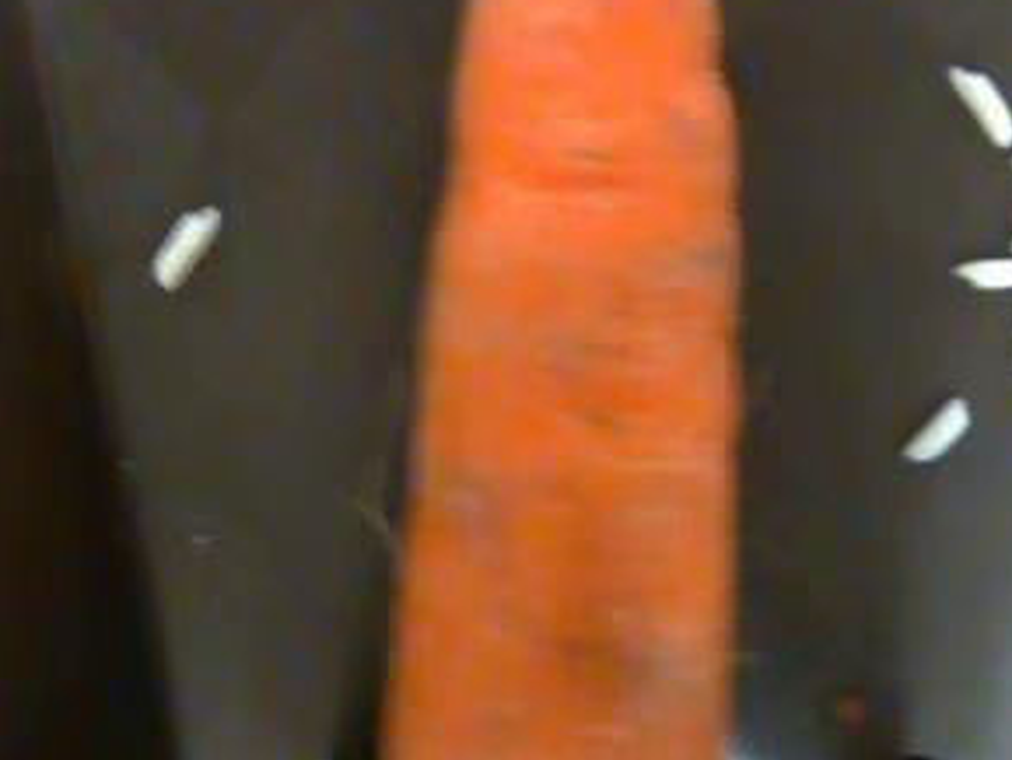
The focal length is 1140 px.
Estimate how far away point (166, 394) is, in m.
0.086
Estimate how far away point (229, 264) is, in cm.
8.3
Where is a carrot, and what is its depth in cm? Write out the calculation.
Location: (569, 537)
Edges: (417, 419), (732, 429)
Span in the image = √((732 − 417)² + (429 − 419)²) = 315 px
Actual span ≈ 2.1 cm
Depth = focal length × actual span ÷ span in the image = 1140 × 2.1 ÷ 315 = 7.6 cm
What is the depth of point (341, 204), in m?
0.083
